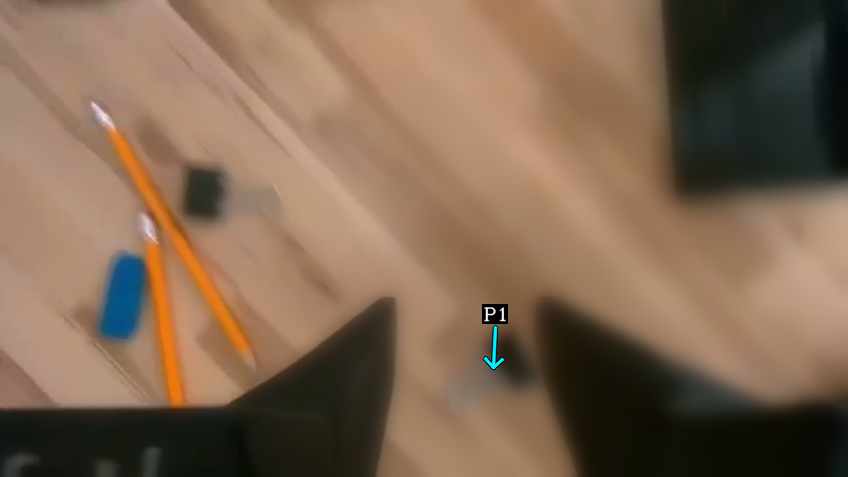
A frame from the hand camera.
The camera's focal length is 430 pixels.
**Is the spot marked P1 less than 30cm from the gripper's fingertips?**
Yes

